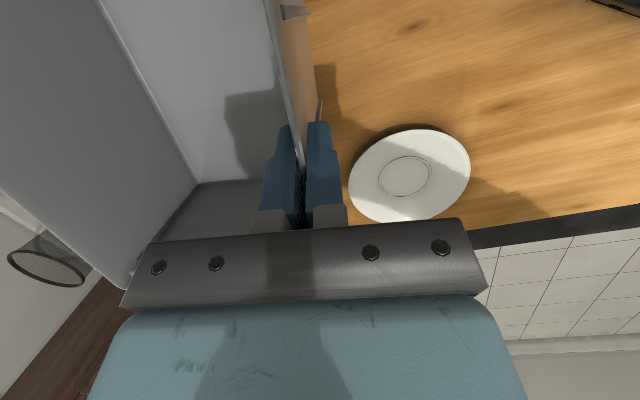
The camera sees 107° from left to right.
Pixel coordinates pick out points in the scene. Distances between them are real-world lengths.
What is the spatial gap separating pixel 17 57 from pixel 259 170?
159 mm

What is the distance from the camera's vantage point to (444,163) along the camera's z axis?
0.958 feet

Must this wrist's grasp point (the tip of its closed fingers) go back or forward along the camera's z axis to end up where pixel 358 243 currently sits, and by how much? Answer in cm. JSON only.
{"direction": "back", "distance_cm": 6.4}

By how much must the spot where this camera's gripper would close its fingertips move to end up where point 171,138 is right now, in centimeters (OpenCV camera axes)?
(-13.4, -3.1, 9.4)

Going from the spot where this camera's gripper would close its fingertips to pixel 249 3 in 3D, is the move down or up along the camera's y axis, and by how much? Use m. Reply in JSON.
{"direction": "up", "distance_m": 0.106}

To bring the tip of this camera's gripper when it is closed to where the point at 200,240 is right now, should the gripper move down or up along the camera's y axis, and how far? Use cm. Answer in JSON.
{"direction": "down", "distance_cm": 3.9}

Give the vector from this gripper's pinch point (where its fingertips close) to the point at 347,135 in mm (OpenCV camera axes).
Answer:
(39, -52, 159)

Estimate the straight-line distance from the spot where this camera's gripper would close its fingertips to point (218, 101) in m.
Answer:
0.123

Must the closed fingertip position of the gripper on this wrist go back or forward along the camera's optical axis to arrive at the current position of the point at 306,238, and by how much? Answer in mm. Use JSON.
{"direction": "back", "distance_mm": 60}

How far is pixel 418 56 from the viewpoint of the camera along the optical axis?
0.230 metres

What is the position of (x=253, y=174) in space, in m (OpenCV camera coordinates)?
(-0.069, -0.026, 0.247)

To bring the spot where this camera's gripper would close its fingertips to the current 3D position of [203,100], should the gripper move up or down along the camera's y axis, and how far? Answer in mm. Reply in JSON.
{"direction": "up", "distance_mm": 58}

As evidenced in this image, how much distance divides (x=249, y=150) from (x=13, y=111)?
14.0 cm

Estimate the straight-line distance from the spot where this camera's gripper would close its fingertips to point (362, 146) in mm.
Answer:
182

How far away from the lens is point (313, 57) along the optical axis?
0.773 ft

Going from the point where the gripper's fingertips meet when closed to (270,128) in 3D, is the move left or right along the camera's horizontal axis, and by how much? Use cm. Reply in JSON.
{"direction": "left", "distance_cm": 3.9}

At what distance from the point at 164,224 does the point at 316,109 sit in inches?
6.45

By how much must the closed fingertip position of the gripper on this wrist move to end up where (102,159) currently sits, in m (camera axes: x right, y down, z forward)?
(-0.141, -0.001, 0.031)

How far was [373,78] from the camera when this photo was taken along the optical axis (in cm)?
24.5

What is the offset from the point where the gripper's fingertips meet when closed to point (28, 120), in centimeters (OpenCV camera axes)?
(-14.7, -1.5, -0.4)
